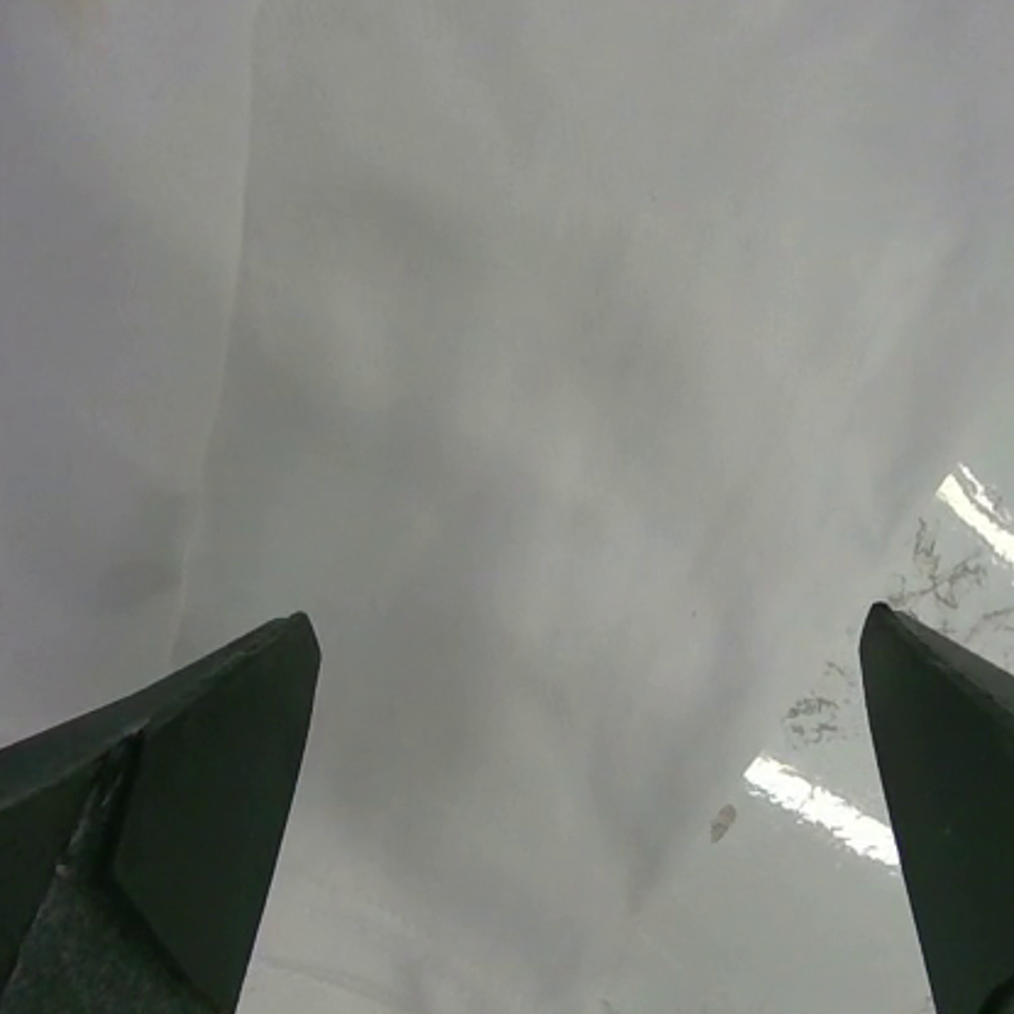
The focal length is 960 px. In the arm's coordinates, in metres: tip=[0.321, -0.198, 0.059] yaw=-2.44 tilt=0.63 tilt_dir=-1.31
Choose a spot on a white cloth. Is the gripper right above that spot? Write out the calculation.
White cloth: pixel (521, 304)
Where the gripper would land: (510, 535)
Offset right in the image ≈ 0.002 m
Offset up in the image ≈ 0.046 m
Image right, in the arm's axes = (cos(yaw), sin(yaw)) = (cos(-2.44), sin(-2.44)) = (-0.764, -0.645)
Image up, in the arm's axes = (-sin(yaw), cos(yaw)) = (0.645, -0.764)
Move = offset right × image right + offset up × image up = 0.002 × (-0.764, -0.645) + 0.046 × (0.645, -0.764) = (0.028, -0.036) m
New position = tip + move = (0.321, -0.198) + (0.028, -0.036) = (0.349, -0.234) m
Length of the move = √(0.028² + (-0.036)²) = 0.046 m
Lined up (within 0.02 m)? 0.046 ≥ 0.02, so no
